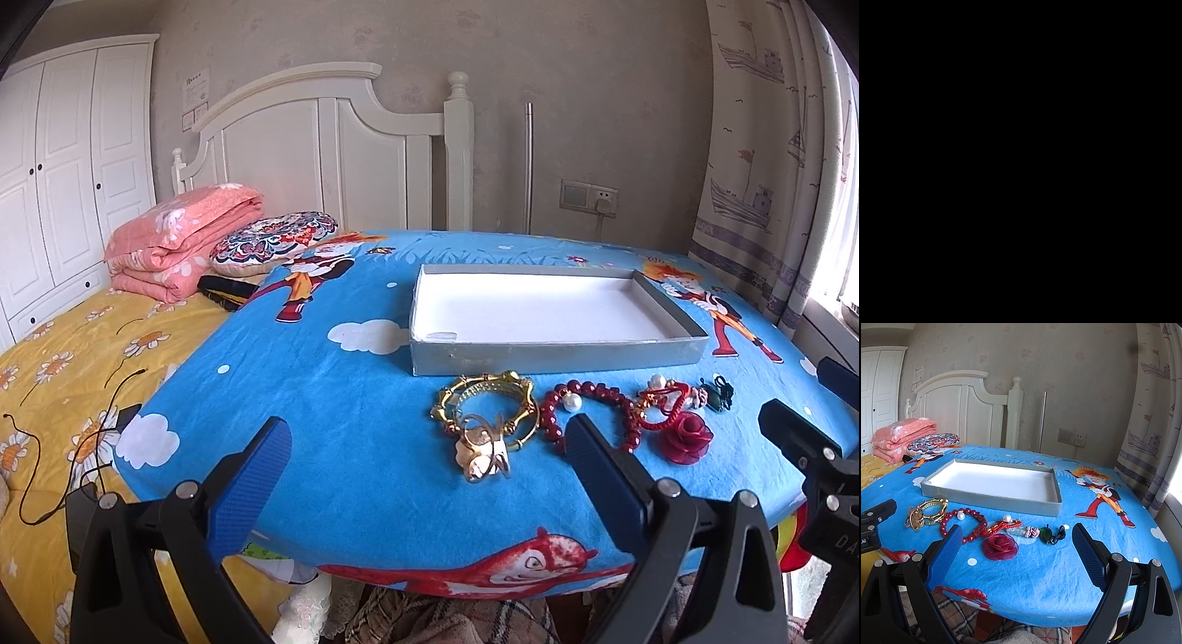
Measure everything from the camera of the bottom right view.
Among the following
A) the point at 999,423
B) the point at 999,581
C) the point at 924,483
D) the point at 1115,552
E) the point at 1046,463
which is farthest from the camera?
the point at 999,423

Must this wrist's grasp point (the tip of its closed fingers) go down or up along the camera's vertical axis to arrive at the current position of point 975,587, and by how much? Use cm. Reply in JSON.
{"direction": "down", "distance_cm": 8.4}

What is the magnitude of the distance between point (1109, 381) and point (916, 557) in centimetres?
105.6

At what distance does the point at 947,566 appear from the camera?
0.255ft

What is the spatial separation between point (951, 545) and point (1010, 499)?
0.18 meters

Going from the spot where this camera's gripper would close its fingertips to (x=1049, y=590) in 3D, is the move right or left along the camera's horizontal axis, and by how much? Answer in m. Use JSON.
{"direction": "right", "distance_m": 0.037}

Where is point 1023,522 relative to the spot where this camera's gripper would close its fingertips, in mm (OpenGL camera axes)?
(5, -30, -131)

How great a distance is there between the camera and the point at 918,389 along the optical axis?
112.6cm

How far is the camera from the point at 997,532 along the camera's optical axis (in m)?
0.23

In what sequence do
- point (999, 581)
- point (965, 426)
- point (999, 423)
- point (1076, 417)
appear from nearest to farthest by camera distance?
point (999, 581) → point (1076, 417) → point (999, 423) → point (965, 426)

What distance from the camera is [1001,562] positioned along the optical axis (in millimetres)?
182

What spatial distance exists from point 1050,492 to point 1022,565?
201mm

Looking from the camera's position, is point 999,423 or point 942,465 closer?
point 942,465

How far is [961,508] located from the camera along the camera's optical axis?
0.849 ft

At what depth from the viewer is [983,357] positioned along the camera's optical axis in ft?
2.84

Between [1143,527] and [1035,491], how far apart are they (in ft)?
0.92

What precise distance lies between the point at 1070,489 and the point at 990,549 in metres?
0.27

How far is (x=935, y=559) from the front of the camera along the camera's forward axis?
0.215ft

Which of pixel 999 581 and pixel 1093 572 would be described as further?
pixel 999 581

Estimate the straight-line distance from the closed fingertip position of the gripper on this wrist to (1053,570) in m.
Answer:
0.10

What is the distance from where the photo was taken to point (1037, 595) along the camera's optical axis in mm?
142

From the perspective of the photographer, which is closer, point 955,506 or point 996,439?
point 955,506

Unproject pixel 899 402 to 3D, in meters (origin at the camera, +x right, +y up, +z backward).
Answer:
(-1.762, 1.194, -1.451)

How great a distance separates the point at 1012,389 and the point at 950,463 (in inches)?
27.97

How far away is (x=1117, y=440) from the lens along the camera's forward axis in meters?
0.77

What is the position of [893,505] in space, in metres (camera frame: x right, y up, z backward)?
(-0.151, -0.025, -0.131)

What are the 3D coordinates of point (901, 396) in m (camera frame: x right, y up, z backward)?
(-1.701, 1.262, -1.395)
